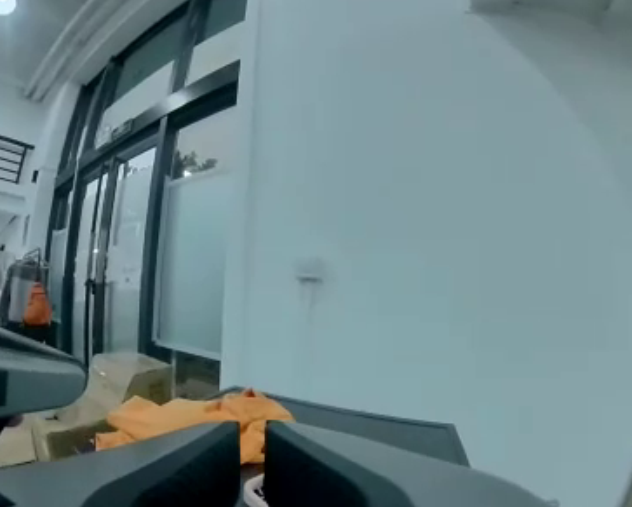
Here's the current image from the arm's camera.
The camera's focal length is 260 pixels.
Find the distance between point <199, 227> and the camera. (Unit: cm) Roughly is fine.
165 centimetres.
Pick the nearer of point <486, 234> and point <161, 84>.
Point <486, 234>.
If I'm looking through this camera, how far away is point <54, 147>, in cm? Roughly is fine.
262 centimetres.
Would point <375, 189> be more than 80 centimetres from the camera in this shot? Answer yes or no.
Yes.
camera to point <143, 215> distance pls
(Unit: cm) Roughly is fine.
189 centimetres.
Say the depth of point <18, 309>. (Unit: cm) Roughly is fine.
171 centimetres.
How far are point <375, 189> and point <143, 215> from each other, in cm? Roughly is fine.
186 centimetres.
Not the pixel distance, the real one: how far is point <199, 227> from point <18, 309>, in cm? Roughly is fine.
260 centimetres.
